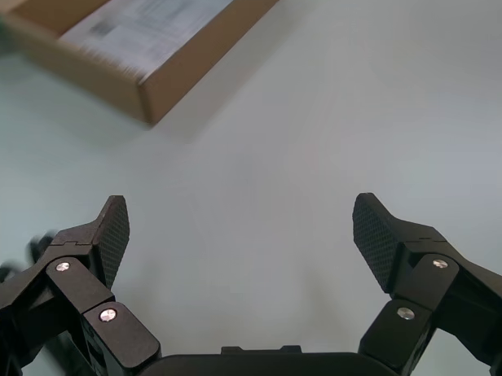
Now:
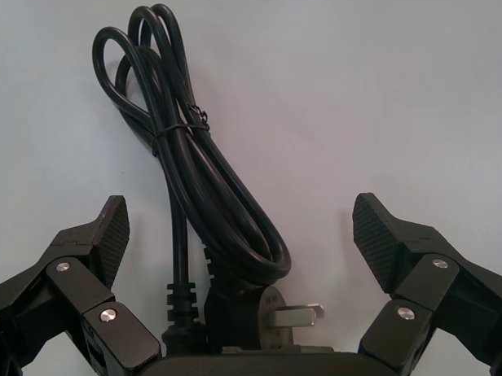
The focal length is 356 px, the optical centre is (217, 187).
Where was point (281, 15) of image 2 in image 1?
[170, 211]
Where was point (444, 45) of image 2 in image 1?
[301, 222]
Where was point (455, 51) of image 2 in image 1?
[310, 227]
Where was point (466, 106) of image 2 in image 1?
[326, 278]
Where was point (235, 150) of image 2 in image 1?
hidden
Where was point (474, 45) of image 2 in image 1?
[323, 219]
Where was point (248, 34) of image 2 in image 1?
[146, 235]
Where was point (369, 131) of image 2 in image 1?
[256, 317]
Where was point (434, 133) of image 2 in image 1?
[306, 309]
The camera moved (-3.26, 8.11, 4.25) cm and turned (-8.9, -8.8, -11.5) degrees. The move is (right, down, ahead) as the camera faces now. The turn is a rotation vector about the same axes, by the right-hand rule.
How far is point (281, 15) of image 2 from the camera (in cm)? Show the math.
Match in image 1: (170, 211)
Lens distortion: small
Corrected for the turn = (170, 211) rotated by (8.9, 8.8, 11.5) degrees = (226, 152)
Shift in y = 152 − 15 = 137 px
Pixels from centre = 152 − 187 = -35 px
Depth = (focal length × move down − pixels from centre × move ahead) ÷ shift = (356 × 8.11 − (-35) × 4.25) ÷ 137 = (2887.16 − (-148.75)) ÷ 137 = 3035.91 ÷ 137 = 22.2 cm
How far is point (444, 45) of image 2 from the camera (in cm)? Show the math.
Match in image 1: (301, 222)
Lens distortion: small
Corrected for the turn = (301, 222) rotated by (8.9, 8.8, 11.5) degrees = (357, 190)
Shift in y = 190 − 45 = 145 px
Pixels from centre = 190 − 187 = 3 px
Depth = (focal length × move down − pixels from centre × move ahead) ÷ shift = (356 × 8.11 − 3 × 4.25) ÷ 145 = (2887.16 − 12.75) ÷ 145 = 2874.41 ÷ 145 = 19.8 cm
